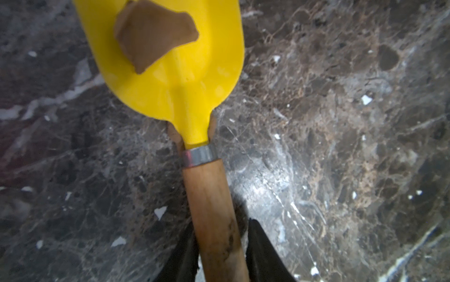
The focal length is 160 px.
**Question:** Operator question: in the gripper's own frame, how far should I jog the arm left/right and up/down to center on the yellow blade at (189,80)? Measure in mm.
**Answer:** Go 16 mm left and 76 mm up.

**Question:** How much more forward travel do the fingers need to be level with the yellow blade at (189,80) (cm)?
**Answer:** The yellow blade at (189,80) is 2.1 cm ahead.

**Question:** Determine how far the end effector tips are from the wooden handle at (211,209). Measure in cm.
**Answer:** I estimate 2.8 cm.

